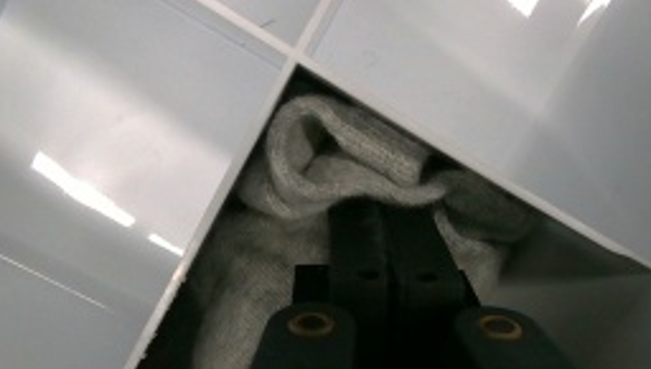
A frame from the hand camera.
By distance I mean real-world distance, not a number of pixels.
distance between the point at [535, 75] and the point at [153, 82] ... 3.3 inches
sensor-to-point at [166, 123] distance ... 4.9 inches
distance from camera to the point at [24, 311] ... 4.6 inches
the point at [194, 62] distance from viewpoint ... 4.8 inches
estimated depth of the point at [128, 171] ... 5.0 inches
